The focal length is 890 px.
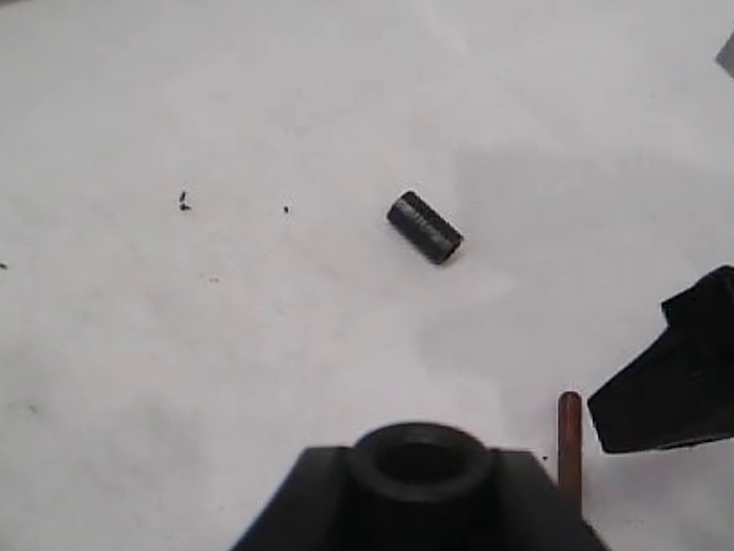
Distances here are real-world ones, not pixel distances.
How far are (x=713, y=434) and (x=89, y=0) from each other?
0.335 metres

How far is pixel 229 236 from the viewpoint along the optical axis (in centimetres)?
37.5

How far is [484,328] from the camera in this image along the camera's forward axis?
0.388 metres

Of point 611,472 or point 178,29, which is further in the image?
point 178,29

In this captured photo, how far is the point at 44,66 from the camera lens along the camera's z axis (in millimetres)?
397

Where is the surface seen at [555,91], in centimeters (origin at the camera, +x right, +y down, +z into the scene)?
(10.5, -10.2, 49.3)

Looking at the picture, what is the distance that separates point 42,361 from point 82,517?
0.059 meters

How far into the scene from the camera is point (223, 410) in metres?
0.332

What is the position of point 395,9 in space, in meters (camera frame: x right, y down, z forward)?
(0.016, -0.146, 0.491)

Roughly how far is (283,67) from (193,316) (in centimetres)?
15.0

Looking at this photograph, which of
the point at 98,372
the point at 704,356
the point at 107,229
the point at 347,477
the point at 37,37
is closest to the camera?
the point at 347,477

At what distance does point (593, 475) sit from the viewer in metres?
0.362

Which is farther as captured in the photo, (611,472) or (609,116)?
(609,116)

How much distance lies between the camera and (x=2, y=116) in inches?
14.79

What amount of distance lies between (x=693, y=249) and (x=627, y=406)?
0.201 metres

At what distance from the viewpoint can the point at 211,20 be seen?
443 millimetres

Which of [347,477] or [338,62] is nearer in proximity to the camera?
[347,477]

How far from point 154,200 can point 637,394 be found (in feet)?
0.686

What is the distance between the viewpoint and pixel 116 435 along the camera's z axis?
0.316m

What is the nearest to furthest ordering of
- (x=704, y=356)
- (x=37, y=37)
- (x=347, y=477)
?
1. (x=347, y=477)
2. (x=704, y=356)
3. (x=37, y=37)

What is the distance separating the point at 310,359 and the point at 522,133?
0.187 meters

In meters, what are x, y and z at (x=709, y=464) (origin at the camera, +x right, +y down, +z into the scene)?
(0.148, 0.082, 0.381)

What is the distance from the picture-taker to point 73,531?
295 mm
